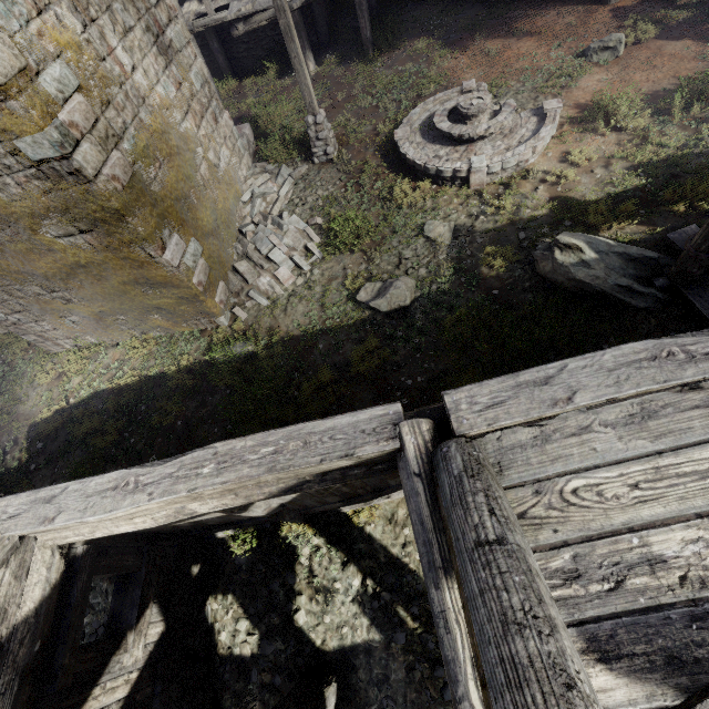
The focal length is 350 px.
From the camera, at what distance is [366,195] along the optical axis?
9992mm

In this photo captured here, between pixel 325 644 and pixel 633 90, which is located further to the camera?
pixel 633 90

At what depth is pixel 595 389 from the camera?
2.70m

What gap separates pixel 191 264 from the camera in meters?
7.91

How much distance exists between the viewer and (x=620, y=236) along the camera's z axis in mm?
7051

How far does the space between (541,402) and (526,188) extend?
7.79m

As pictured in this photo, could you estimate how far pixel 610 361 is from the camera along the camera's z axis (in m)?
2.77

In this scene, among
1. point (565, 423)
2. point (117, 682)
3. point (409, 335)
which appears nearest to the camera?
point (565, 423)

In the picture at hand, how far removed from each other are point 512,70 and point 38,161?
12.6 metres

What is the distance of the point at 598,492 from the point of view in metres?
2.44

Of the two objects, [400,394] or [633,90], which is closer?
[400,394]

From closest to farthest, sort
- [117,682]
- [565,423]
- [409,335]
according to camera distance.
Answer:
[565,423] → [117,682] → [409,335]

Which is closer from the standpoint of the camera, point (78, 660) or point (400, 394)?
point (78, 660)

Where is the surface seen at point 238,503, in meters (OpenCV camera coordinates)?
(-1.12, 1.44, 3.44)

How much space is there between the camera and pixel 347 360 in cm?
765

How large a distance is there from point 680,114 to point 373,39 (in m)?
11.0

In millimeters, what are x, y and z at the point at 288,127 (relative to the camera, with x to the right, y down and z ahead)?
(-2420, -8318, 13016)

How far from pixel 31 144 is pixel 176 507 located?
229 inches

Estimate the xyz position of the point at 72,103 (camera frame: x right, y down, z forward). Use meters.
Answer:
(-4.37, -3.89, 5.49)

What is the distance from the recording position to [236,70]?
53.7ft

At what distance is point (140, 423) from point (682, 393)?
31.1 feet

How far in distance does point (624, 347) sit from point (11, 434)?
13.3 meters

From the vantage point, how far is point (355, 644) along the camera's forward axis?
574 cm
